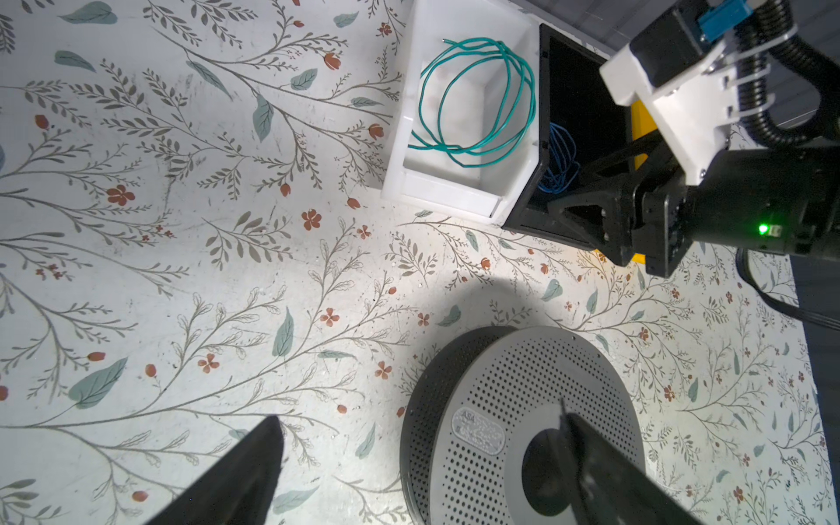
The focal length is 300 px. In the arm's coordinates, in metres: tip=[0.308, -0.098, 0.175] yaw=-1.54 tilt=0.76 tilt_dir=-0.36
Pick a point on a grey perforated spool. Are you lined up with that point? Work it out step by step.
Grey perforated spool: at (540, 365)
Where the gripper would land, going straight down: (349, 374)
Offset right in the picture ≈ 0.138 m
Offset up in the picture ≈ 0.006 m
Picture right, in the arm's axes = (cos(yaw), sin(yaw)) = (cos(-1.54), sin(-1.54)) = (0.031, -1.000)
Picture up, in the arm's axes = (-sin(yaw), cos(yaw)) = (1.000, 0.031)
Move = offset right × picture right + offset up × picture up = 0.138 × (0.031, -1.000) + 0.006 × (1.000, 0.031) = (0.010, -0.138) m
Target = tip + move = (0.308, -0.098) + (0.010, -0.138) = (0.318, -0.236) m
Length of the move = √(0.010² + (-0.138)²) = 0.138 m
Lined up (within 0.02 m)? 0.138 ≥ 0.02, so no
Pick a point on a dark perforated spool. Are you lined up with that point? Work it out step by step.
Dark perforated spool: at (412, 467)
Where the gripper would land, going straight down: (349, 374)
Offset right in the picture ≈ 0.047 m
Offset up in the picture ≈ -0.062 m
Picture right, in the arm's axes = (cos(yaw), sin(yaw)) = (cos(-1.54), sin(-1.54)) = (0.031, -1.000)
Picture up, in the arm's axes = (-sin(yaw), cos(yaw)) = (1.000, 0.031)
Move = offset right × picture right + offset up × picture up = 0.047 × (0.031, -1.000) + (-0.062) × (1.000, 0.031) = (-0.061, -0.049) m
Target = tip + move = (0.308, -0.098) + (-0.061, -0.049) = (0.247, -0.147) m
Length of the move = √((-0.061)² + (-0.049)²) = 0.078 m
Lined up (within 0.02 m)? 0.078 ≥ 0.02, so no
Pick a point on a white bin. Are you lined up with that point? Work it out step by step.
White bin: at (474, 194)
Where the gripper would land, going straight down: (349, 374)
Offset right in the picture ≈ 0.096 m
Offset up in the picture ≈ 0.143 m
Picture right, in the arm's axes = (cos(yaw), sin(yaw)) = (cos(-1.54), sin(-1.54)) = (0.031, -1.000)
Picture up, in the arm's axes = (-sin(yaw), cos(yaw)) = (1.000, 0.031)
Move = offset right × picture right + offset up × picture up = 0.096 × (0.031, -1.000) + 0.143 × (1.000, 0.031) = (0.146, -0.092) m
Target = tip + move = (0.308, -0.098) + (0.146, -0.092) = (0.454, -0.190) m
Length of the move = √(0.146² + (-0.092)²) = 0.173 m
Lined up (within 0.02 m)? 0.173 ≥ 0.02, so no
